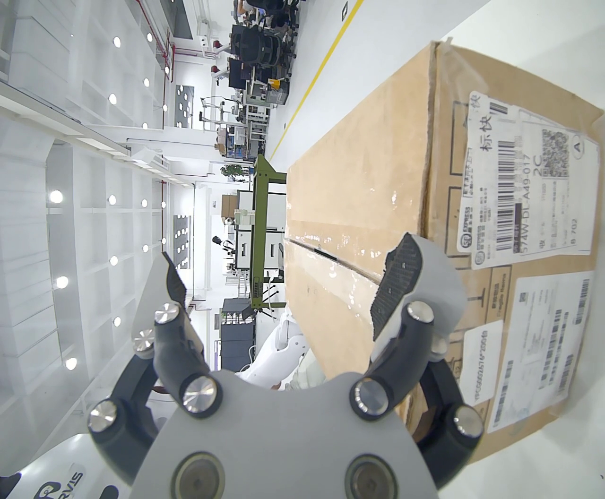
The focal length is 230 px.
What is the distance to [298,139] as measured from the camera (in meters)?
2.903

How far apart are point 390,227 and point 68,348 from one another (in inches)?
240.24

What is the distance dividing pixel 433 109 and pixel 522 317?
126 mm

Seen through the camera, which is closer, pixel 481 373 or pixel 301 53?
pixel 481 373

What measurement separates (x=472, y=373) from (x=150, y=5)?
7973 mm

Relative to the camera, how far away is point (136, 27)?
182.64 inches

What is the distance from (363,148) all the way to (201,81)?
7.352 m

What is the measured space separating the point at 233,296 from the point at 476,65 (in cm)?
645.5

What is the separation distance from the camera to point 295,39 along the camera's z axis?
10.136ft

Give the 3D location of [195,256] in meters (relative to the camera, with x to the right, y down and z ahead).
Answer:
(-2.732, 0.426, 6.331)

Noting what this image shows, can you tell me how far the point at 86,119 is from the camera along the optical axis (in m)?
3.922

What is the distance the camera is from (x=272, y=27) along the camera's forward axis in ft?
9.680

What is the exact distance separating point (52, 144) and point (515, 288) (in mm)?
5759

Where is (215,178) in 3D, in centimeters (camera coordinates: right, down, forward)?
(-216.4, -173.2, 624.4)

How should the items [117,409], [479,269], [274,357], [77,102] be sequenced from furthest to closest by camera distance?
[77,102]
[274,357]
[479,269]
[117,409]

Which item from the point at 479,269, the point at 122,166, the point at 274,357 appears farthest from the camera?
the point at 122,166

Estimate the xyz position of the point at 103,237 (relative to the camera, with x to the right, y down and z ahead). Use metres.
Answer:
(-4.044, -0.083, 4.696)

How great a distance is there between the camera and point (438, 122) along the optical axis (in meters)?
0.094

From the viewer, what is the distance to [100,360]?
14.826 feet

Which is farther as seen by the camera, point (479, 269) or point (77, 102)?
point (77, 102)

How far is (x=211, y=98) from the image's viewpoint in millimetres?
5452

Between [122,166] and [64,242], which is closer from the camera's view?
[64,242]

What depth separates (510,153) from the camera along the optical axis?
0.103m
